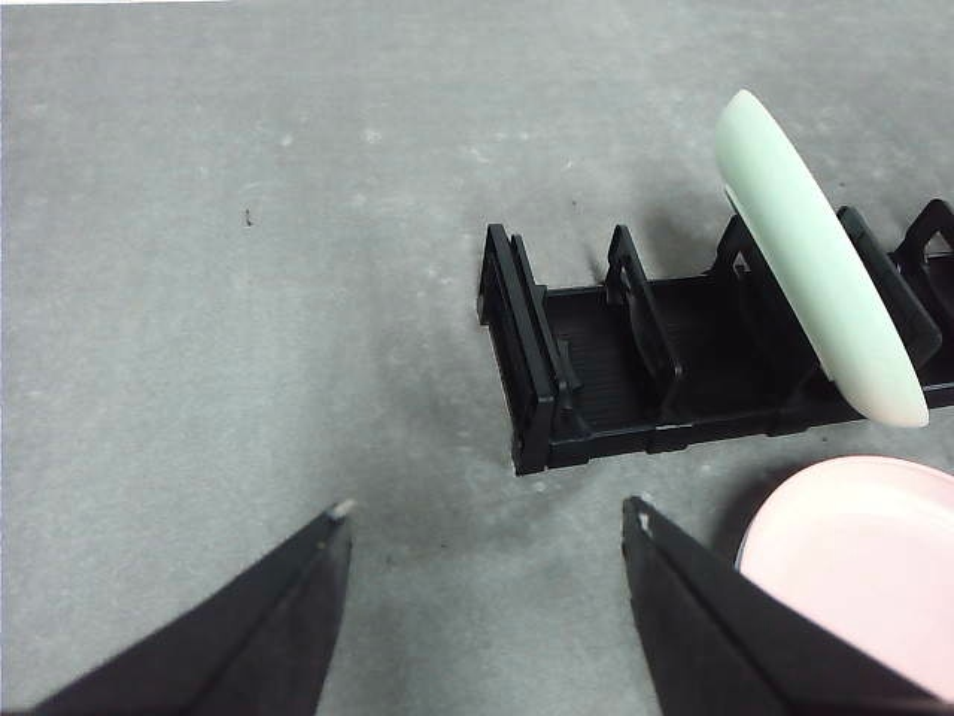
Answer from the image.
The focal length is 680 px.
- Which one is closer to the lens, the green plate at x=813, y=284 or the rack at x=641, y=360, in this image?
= green plate
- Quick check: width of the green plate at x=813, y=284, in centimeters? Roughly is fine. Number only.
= 4
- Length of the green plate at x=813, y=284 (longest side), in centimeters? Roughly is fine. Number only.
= 17
